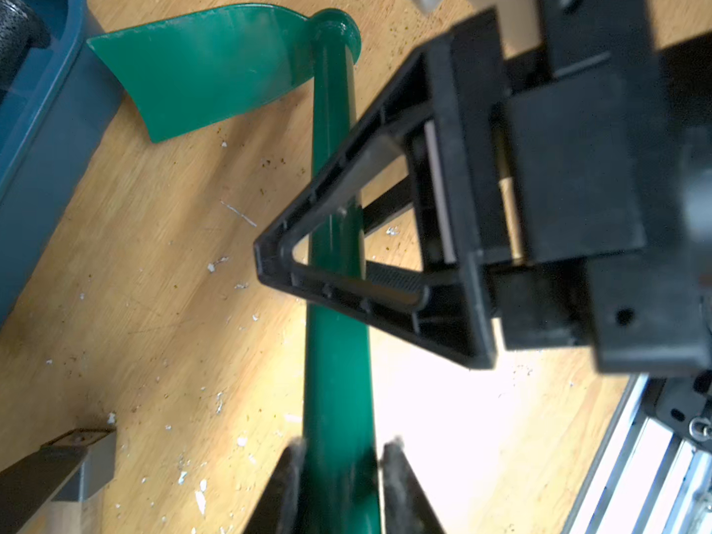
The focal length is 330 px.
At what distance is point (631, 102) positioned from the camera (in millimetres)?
65

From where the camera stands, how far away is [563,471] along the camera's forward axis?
254mm

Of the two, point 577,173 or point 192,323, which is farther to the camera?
point 192,323

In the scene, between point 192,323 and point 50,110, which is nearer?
point 50,110

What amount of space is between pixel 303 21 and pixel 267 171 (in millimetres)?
92

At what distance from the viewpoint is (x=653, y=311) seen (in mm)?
65

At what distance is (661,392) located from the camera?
25.8 centimetres

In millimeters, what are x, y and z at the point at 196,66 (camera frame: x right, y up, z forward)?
(-94, 110, 190)

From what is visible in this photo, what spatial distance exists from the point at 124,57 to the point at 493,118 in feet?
0.655

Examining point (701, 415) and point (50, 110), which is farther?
point (701, 415)

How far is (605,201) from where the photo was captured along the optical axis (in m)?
0.065

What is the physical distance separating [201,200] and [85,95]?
3.38 inches

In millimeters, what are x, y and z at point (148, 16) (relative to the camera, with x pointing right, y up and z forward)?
(-158, 178, 242)

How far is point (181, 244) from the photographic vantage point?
0.232 meters

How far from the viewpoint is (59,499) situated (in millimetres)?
185

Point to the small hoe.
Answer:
(332, 331)

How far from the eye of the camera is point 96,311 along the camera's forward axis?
0.725 feet

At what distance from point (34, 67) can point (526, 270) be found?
0.333m
